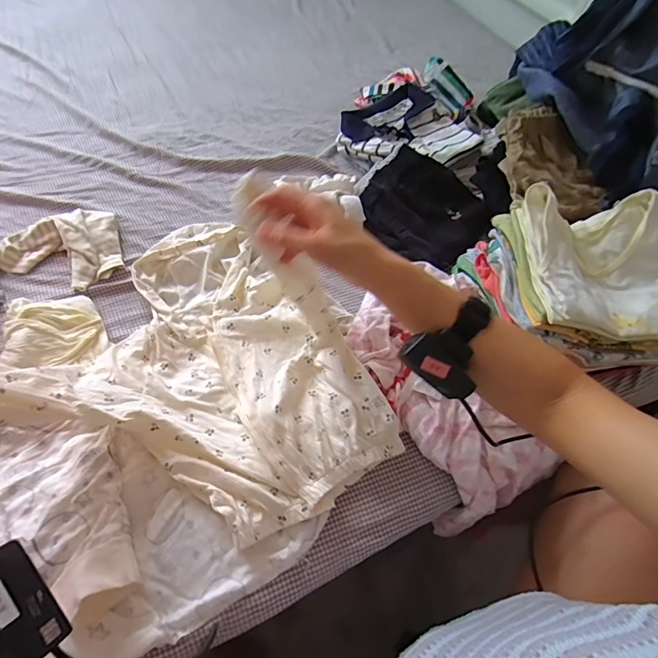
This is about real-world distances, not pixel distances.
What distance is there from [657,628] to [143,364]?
21.70 inches

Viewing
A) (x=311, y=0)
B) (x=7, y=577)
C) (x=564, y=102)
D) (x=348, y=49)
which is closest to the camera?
(x=7, y=577)

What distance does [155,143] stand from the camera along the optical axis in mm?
824

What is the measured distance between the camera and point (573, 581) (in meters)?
0.552

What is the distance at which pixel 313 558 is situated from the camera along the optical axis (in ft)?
1.604

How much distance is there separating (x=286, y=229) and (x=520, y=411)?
0.899 feet

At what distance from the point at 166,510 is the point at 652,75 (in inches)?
35.41

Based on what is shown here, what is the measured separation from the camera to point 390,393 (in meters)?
0.570

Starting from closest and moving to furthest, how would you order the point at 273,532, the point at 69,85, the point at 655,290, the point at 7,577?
the point at 7,577
the point at 273,532
the point at 655,290
the point at 69,85

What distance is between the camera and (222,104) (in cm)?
92.3

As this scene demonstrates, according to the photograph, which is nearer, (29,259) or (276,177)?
(29,259)

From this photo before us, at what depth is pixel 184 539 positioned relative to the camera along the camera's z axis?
18.52 inches

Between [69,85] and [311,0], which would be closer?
[69,85]

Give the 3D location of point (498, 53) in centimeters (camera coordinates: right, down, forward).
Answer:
(39.7, -64.6, 105.3)

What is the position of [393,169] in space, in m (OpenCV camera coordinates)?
(0.109, -0.274, 0.755)

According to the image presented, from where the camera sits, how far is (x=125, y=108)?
89.4cm

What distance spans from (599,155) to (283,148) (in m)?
0.547

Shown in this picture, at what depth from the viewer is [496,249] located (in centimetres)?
65.4

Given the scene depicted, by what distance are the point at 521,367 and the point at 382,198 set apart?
442 mm

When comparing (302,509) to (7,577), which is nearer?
(7,577)

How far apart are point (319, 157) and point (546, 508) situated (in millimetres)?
716

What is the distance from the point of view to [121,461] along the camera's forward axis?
0.507 metres

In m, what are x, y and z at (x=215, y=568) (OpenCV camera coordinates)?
(-0.125, 0.264, 0.463)
